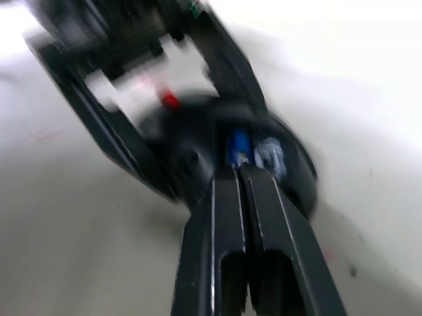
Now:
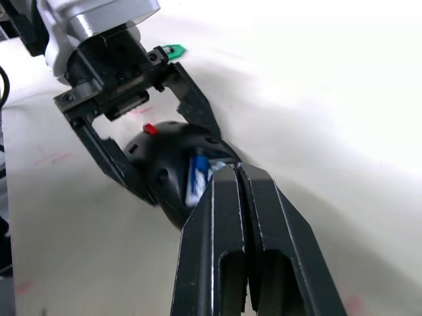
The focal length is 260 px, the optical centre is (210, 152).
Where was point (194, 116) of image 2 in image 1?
[228, 84]
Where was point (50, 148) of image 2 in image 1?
[36, 124]
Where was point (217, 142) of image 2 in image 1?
[268, 118]
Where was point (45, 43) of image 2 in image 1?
out of view
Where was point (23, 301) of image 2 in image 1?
out of view
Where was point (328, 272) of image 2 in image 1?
on the gripper
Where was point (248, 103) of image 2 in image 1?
[291, 70]
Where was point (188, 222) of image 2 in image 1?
on the gripper
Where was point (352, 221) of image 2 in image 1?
out of view
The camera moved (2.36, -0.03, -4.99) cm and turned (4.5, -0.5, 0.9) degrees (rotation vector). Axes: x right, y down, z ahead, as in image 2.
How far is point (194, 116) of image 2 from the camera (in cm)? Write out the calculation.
Same point in image 1: (228, 84)
Lens distortion: small
Corrected for the turn = (228, 84) rotated by (-4.5, 0.5, -0.9) degrees = (229, 105)
Shift in x = 229 - 194 = 35 px
Pixels from centre = 229 - 210 = 19 px
Depth = (focal length * move right - pixels from centre * move ahead) / shift = (260 * 2.36 - 19 * (-4.99)) / 35 = (613.6 - (-94.81)) / 35 = 708.41 / 35 = 20.2 cm
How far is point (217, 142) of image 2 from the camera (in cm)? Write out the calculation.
Same point in image 1: (268, 118)
Lens distortion: small
Corrected for the turn = (268, 118) rotated by (-4.5, 0.5, -0.9) degrees = (270, 138)
Shift in x = 270 - 217 = 53 px
Pixels from centre = 270 - 210 = 60 px
Depth = (focal length * move right - pixels from centre * move ahead) / shift = (260 * 2.36 - 60 * (-4.99)) / 53 = (613.6 - (-299.4)) / 53 = 913 / 53 = 17.2 cm
